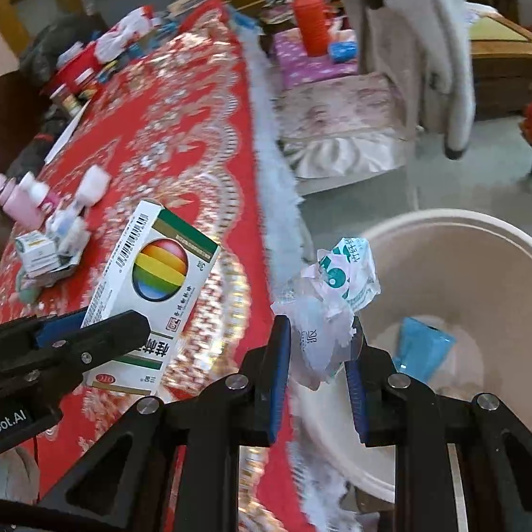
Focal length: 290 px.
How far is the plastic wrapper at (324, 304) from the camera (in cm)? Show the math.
Actual span ~ 3.1 cm
Edge pixels: (296, 276), (354, 334)
Apparent span = sqrt((354 - 296)**2 + (334 - 276)**2) = 82 px
Depth = focal length * actual span / apparent span = 290 * 3.1 / 82 = 11.0 cm
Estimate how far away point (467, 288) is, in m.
0.335
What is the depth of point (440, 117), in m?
0.592
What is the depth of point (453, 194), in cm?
107.3
